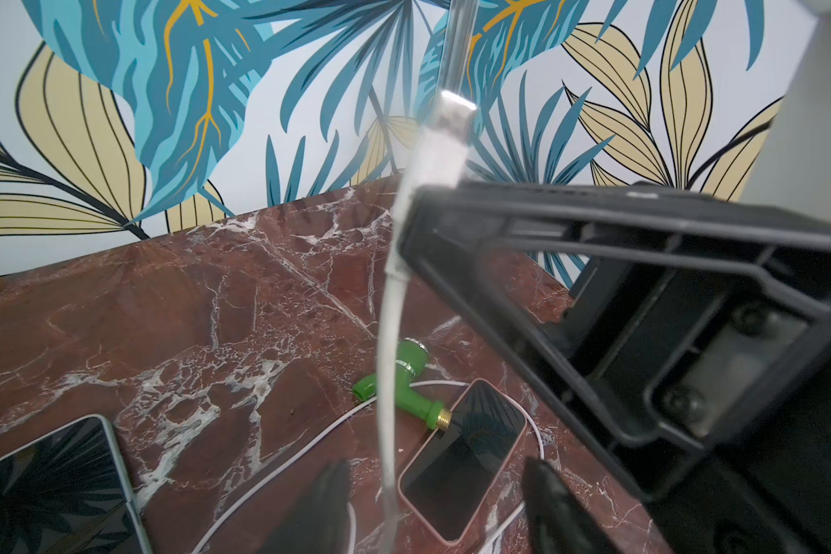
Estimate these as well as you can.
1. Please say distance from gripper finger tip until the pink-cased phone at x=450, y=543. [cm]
24.9 centimetres
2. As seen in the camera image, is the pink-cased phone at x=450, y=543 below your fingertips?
yes
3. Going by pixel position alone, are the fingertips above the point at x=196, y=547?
yes
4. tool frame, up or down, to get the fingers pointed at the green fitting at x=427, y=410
down
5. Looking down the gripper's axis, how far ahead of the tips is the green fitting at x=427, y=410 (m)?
0.183 metres
